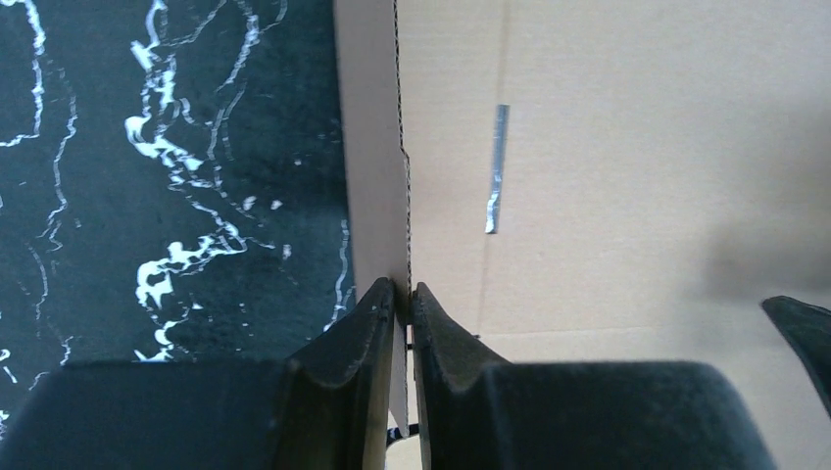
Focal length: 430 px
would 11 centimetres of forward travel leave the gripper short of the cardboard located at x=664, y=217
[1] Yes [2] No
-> [2] No
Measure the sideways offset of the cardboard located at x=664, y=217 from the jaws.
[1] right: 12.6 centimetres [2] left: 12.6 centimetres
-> [1] right: 12.6 centimetres
